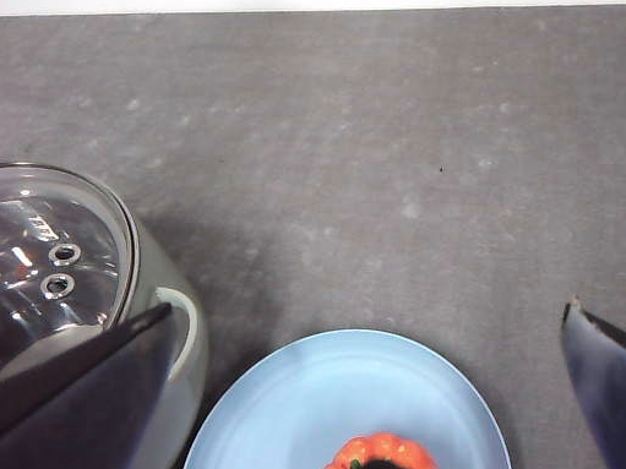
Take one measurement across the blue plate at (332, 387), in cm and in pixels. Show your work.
Physical size ≈ 18.2 cm
Edge pixels: (207, 418), (493, 418)
Size in the image = 493 - 207 = 286 px
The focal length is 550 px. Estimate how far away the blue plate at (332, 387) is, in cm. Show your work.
Distance from the camera = focal length * physical size / size in the image = 550 * 18.2 / 286 = 35.0 cm
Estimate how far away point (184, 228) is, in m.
0.505
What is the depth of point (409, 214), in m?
0.483
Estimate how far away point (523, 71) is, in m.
0.591
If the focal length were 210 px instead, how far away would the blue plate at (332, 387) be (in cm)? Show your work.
Distance from the camera = focal length * physical size / size in the image = 210 * 18.2 / 286 = 13.4 cm
